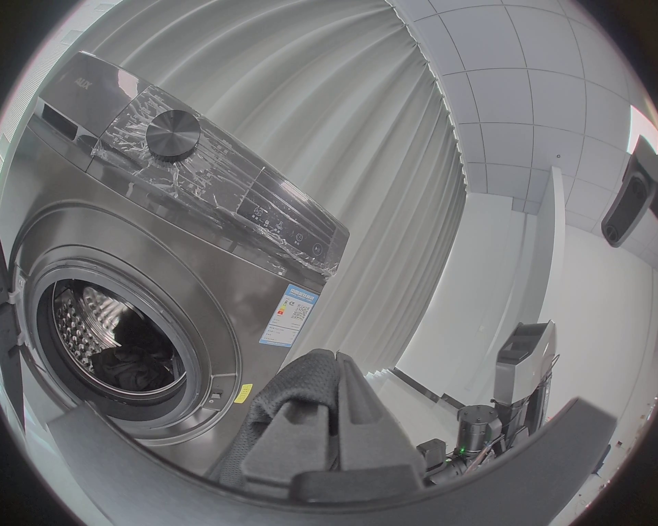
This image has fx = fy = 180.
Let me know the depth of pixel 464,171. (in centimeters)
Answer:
approx. 194.3 cm
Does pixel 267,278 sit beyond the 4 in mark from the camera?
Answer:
yes
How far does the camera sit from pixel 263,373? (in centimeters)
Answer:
approx. 27.7 cm
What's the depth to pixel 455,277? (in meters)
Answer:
approx. 2.007 m
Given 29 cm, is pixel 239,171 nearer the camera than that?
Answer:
yes
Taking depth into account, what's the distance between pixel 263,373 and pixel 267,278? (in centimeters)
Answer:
approx. 18.3 cm
